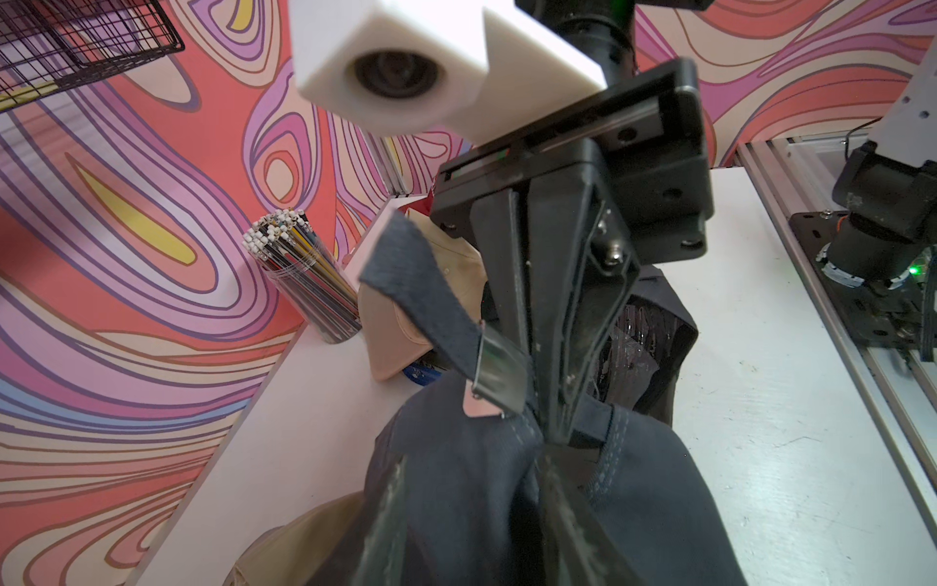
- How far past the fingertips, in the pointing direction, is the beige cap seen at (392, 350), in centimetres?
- approx. 29.9 cm
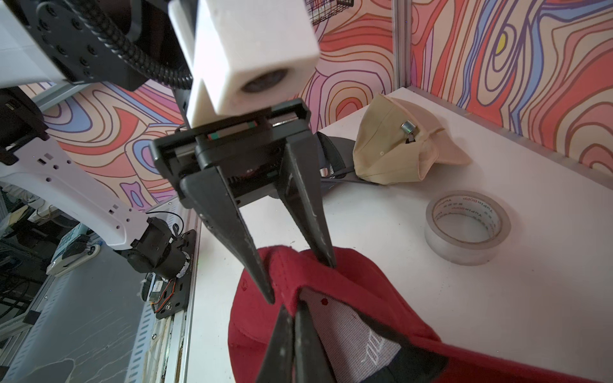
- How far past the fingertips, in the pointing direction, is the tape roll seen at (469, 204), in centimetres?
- approx. 24.1 cm
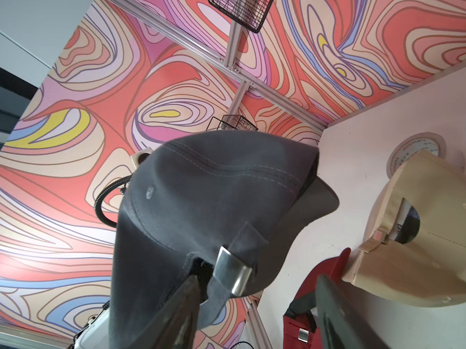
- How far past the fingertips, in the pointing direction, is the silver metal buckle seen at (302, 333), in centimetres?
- approx. 15.4 cm
